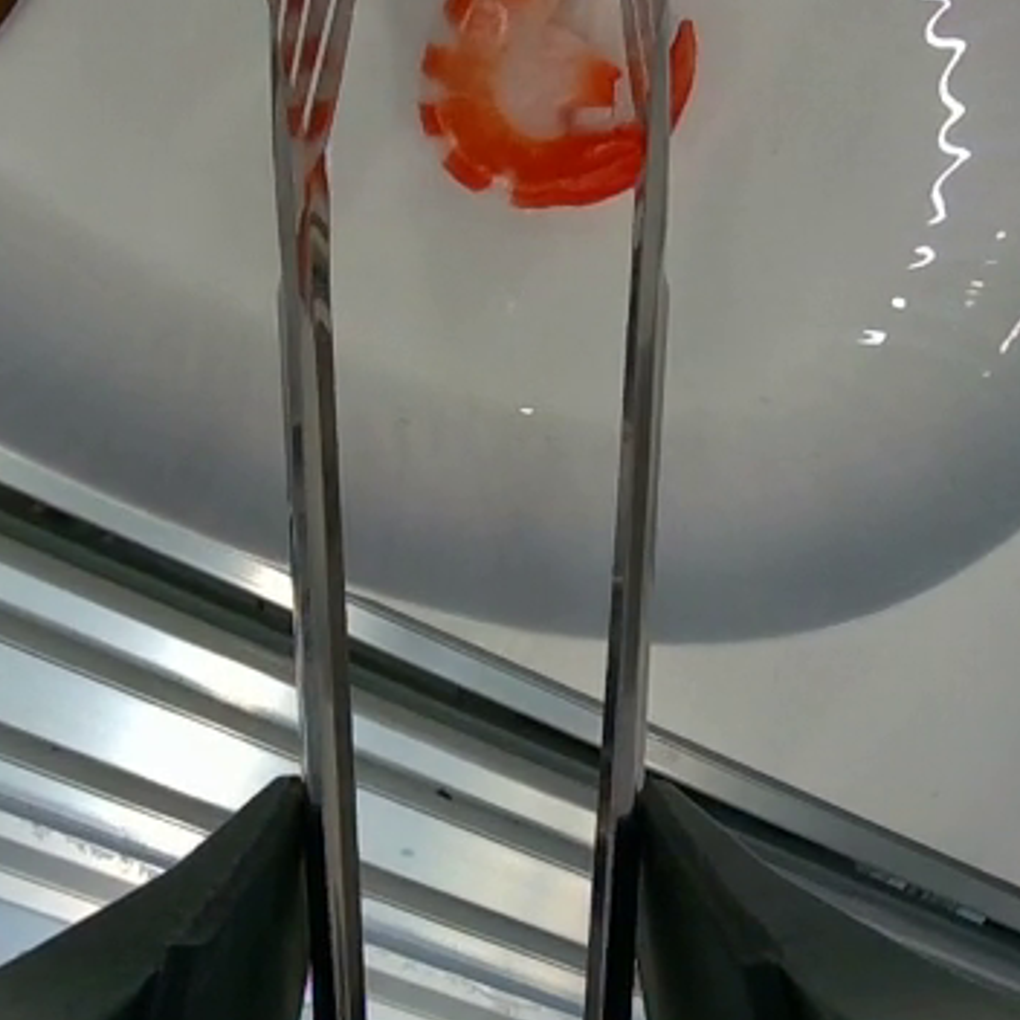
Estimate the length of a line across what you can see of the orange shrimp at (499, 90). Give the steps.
True span ≈ 3.4 cm
Edge pixels: (422, 118), (600, 55)
Span in pixels = √((600 - 422)² + (118 - 55)²) = 189 px
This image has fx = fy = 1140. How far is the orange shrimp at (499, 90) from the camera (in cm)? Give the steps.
Depth = focal length × true span / span in pixels = 1140 × 3.4 / 189 = 20.5 cm
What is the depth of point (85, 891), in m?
0.29
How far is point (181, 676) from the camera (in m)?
0.27
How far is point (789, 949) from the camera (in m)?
0.09
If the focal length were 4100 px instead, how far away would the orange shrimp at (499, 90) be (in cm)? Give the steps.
Depth = focal length × true span / span in pixels = 4100 × 3.4 / 189 = 73.8 cm
